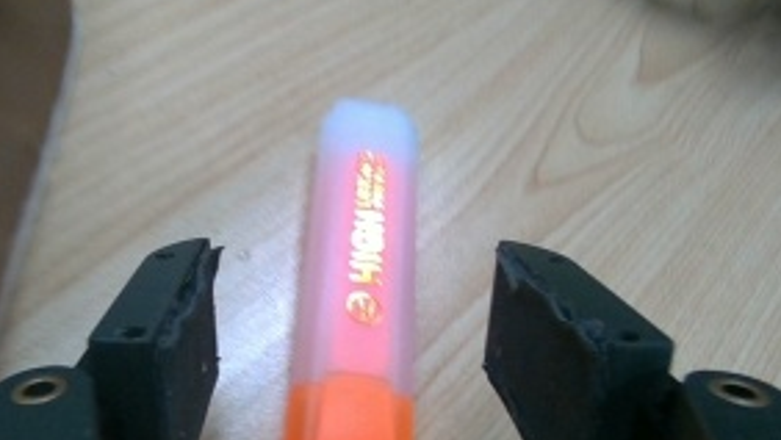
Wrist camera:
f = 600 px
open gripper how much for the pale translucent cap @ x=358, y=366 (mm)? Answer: 24 mm
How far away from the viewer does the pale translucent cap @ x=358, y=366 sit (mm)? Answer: 118 mm
